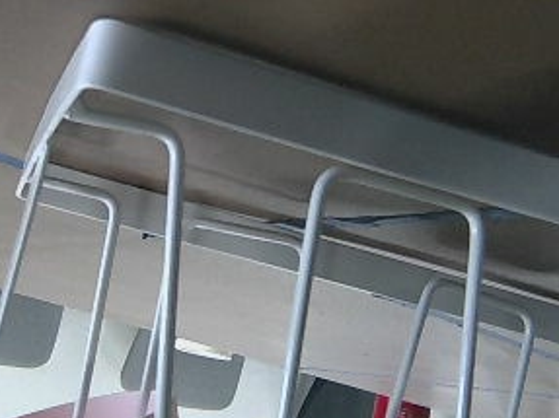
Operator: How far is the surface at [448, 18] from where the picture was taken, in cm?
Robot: 14.9 centimeters.
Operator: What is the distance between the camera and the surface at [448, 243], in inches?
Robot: 11.7 inches.
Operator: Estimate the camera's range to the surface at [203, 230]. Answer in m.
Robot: 0.299 meters.
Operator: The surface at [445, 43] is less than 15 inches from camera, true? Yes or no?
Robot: Yes.
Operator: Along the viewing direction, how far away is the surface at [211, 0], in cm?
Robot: 15.8 centimeters.
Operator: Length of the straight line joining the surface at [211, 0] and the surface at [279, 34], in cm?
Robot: 1.5 centimeters.
